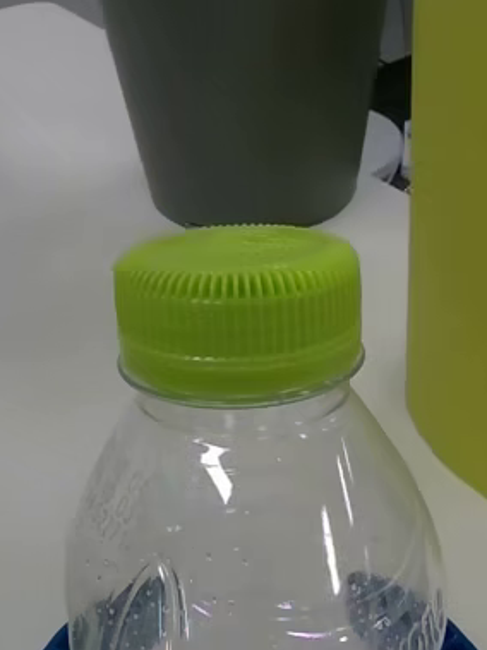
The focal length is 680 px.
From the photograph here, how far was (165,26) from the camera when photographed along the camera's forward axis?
382 millimetres

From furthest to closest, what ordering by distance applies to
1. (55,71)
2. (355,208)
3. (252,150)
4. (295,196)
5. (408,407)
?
1. (55,71)
2. (355,208)
3. (295,196)
4. (252,150)
5. (408,407)

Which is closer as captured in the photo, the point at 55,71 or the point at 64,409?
the point at 64,409

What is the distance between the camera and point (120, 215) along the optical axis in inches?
20.06

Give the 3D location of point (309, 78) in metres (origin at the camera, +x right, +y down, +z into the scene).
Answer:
(0.038, -0.141, 0.400)

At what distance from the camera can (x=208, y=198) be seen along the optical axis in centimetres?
45.9

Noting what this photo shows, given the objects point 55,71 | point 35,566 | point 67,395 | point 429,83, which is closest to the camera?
point 429,83

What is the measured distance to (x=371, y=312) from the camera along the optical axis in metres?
0.406

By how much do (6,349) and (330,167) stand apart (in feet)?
0.773

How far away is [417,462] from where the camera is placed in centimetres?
31.9

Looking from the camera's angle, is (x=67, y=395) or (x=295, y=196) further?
(x=295, y=196)

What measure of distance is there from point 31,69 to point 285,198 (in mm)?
435

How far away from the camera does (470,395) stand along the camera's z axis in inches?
10.77

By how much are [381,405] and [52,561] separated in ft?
0.583

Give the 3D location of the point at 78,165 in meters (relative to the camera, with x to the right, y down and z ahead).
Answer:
(-0.136, -0.131, 0.574)

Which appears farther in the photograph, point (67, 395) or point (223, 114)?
point (223, 114)

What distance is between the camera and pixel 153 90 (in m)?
0.422

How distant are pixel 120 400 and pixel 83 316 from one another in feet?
0.265

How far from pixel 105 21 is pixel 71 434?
0.832 feet

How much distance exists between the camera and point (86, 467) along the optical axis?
328mm

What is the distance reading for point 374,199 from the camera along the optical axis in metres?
0.507

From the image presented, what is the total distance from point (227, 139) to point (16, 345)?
17.7 cm

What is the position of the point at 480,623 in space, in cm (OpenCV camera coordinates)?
(9.4, 11.9, 25.5)
